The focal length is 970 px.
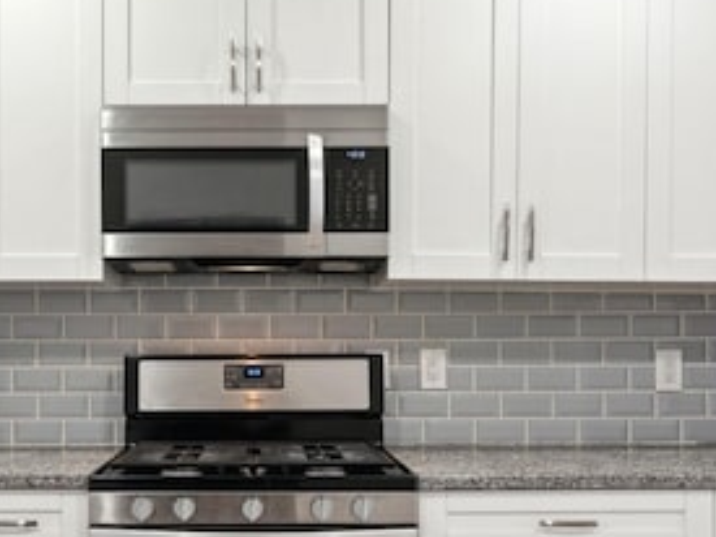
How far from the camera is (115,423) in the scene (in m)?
2.86

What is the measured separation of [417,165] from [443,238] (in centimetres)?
21

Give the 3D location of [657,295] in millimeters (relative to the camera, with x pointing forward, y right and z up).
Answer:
(3066, 903, -91)

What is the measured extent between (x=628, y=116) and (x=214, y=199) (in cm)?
114

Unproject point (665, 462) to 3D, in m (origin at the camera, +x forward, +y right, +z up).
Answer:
(2.62, 0.80, -0.52)

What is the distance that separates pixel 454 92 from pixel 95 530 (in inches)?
57.9

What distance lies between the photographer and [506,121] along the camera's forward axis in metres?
2.69

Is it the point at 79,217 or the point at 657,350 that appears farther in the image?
the point at 657,350

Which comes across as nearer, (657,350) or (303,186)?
(303,186)

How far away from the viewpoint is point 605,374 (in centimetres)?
303

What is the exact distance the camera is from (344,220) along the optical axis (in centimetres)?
261

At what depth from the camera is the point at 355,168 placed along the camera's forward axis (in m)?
2.62

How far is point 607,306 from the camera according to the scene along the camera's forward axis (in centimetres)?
305

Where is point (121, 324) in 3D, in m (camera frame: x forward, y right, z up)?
(2.87, -0.72, -0.17)

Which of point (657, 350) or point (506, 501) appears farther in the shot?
point (657, 350)

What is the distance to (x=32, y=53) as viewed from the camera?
2.57 m

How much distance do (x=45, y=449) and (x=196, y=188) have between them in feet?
3.01

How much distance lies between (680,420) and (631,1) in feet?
4.08

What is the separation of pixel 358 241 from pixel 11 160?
95cm

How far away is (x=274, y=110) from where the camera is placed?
2615 mm

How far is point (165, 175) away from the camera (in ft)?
8.43
